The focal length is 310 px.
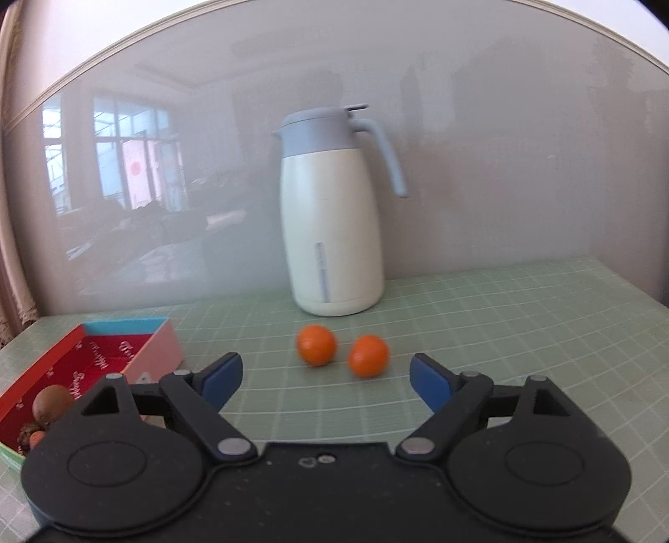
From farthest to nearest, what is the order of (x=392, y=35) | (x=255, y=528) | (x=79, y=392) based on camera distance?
(x=392, y=35)
(x=79, y=392)
(x=255, y=528)

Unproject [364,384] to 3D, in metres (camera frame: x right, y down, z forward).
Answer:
(0.033, 0.093, 0.276)

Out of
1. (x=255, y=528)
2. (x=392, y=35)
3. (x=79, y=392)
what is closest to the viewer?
(x=255, y=528)

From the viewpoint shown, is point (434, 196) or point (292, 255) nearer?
point (292, 255)

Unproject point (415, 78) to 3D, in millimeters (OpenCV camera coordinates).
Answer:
(139, -326, 400)

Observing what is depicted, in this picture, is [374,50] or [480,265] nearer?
[374,50]

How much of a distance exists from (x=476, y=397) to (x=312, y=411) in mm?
202

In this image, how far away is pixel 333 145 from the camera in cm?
34.3

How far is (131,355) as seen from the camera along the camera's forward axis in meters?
0.348

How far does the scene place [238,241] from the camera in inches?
19.90

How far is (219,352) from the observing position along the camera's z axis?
357 millimetres

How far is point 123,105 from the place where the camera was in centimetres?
42.0

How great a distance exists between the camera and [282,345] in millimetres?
361

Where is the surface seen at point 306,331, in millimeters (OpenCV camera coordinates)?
(-22, 47, 307)

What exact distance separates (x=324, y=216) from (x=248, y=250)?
0.646 feet

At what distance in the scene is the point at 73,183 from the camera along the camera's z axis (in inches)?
18.46

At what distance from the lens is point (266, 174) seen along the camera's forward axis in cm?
46.7

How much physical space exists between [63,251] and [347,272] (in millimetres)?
645

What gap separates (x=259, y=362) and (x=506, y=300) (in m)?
0.328

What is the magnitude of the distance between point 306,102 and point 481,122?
28.7 centimetres

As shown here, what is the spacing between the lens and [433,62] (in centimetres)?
38.8

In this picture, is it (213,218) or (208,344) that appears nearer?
(208,344)

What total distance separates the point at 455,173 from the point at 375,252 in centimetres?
20.6
